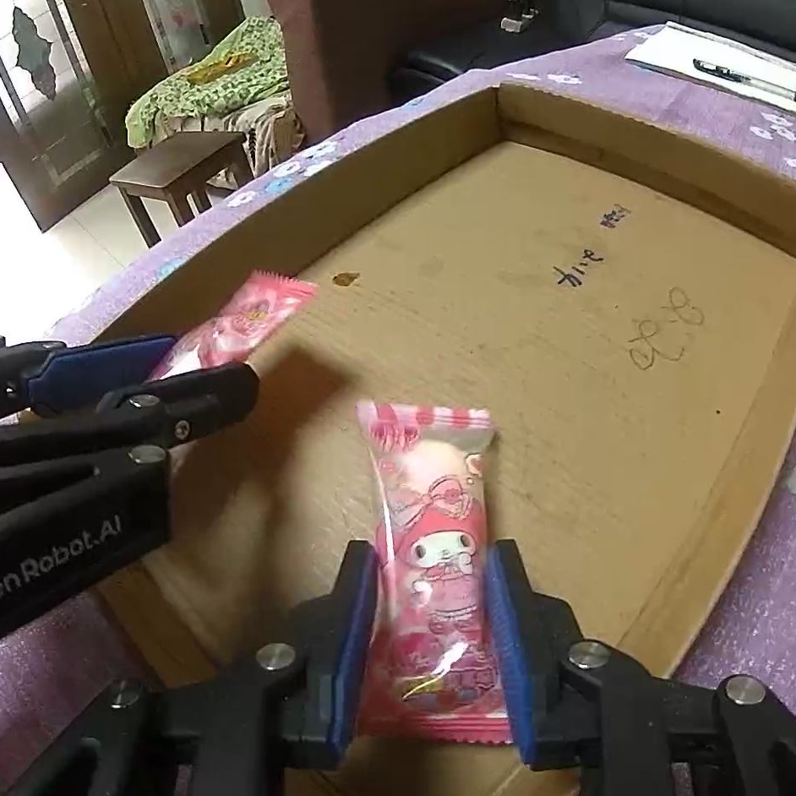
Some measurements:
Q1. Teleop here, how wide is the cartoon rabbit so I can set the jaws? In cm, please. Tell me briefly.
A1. 2.0 cm wide.

